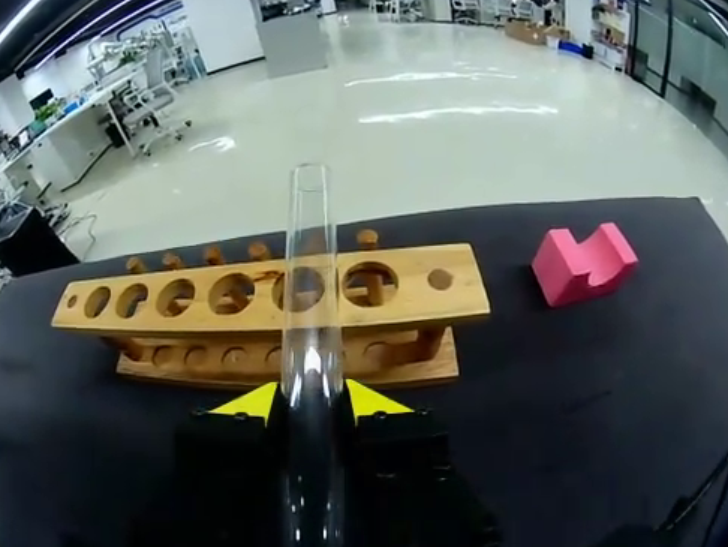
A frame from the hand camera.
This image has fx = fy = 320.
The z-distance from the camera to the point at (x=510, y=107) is 222.7 centimeters.
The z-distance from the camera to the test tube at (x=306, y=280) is 11.2 centimeters.
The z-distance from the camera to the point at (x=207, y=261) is 15.7 centimeters.
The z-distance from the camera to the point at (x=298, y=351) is 10.0 centimeters.
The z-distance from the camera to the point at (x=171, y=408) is 17.0 centimeters.
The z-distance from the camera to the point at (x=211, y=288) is 12.7 centimeters.
